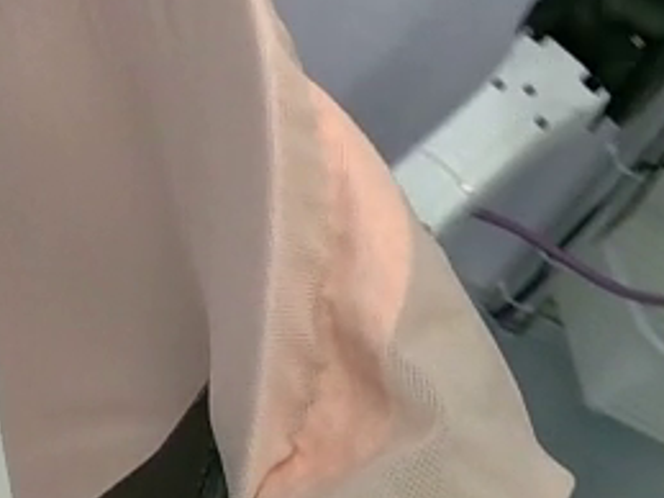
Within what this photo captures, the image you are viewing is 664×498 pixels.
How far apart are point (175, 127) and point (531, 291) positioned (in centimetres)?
81.8

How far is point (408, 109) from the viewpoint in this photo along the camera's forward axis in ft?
2.812

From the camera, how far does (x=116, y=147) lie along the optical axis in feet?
0.471

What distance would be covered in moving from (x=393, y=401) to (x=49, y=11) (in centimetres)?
8.3

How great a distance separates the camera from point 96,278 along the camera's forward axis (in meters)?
0.149

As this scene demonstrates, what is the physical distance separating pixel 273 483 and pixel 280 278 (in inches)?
0.93

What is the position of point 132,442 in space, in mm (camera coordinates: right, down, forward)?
(-29, 28, 146)

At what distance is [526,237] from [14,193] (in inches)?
28.56

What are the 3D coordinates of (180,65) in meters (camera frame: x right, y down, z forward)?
(-0.020, -0.024, 0.131)

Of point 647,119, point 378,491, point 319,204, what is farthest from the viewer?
point 647,119

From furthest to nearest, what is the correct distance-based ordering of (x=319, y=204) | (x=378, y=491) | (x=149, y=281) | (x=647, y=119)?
(x=647, y=119) → (x=149, y=281) → (x=319, y=204) → (x=378, y=491)

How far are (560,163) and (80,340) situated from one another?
769 millimetres

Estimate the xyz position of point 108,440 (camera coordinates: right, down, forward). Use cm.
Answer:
(-3.4, 2.9, 14.9)

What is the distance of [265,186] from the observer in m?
0.114

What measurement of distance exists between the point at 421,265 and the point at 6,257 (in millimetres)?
75

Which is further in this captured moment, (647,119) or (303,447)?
(647,119)

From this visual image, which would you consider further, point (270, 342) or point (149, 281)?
point (149, 281)

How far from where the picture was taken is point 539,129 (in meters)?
0.558

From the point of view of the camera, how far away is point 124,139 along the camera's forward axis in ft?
0.468

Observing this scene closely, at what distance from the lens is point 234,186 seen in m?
0.120

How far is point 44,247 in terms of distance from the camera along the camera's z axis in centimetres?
15.5

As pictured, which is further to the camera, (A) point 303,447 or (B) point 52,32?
(B) point 52,32

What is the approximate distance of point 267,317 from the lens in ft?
0.361
